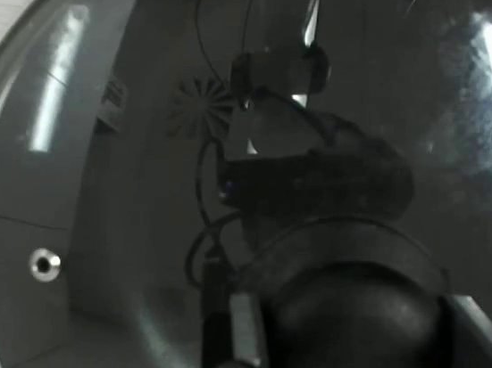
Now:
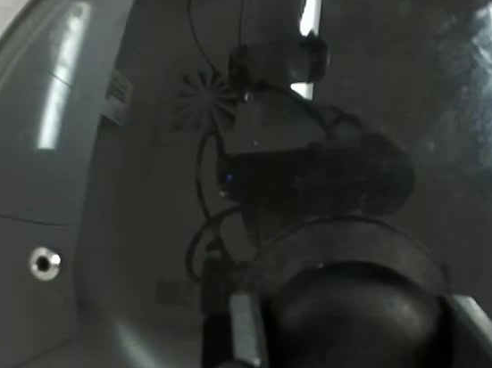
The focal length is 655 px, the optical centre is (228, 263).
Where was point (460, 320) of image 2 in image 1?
on the gripper
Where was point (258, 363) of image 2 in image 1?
on the gripper
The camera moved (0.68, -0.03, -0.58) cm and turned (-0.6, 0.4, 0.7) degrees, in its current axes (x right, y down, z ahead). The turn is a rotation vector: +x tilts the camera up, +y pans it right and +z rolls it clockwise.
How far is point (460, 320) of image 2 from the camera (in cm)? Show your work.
Match in image 1: it moves with the camera, so can't triangulate
Depth by eye ~ 15.3 cm
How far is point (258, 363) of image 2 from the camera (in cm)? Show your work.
Match in image 1: it moves with the camera, so can't triangulate
Depth by eye ~ 13.0 cm
